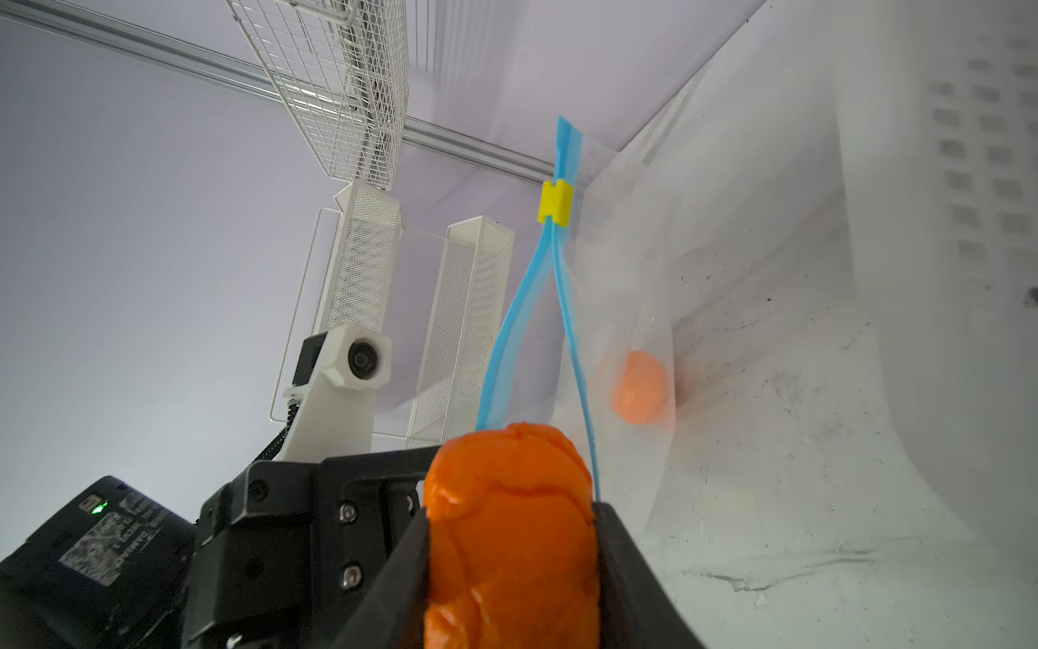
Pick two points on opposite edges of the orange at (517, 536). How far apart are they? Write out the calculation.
True span: about 3.5 cm
Opposite edges: (430, 536), (595, 536)
Apparent span = 595 - 430 = 165 px
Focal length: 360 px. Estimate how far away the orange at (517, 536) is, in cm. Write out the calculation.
Depth = focal length * true span / apparent span = 360 * 3.5 / 165 = 7.6 cm
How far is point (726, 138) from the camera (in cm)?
33.2
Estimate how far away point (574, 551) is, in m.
0.074
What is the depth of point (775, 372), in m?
0.245
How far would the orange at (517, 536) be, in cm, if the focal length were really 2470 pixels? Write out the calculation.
Depth = focal length * true span / apparent span = 2470 * 3.5 / 165 = 52.4 cm
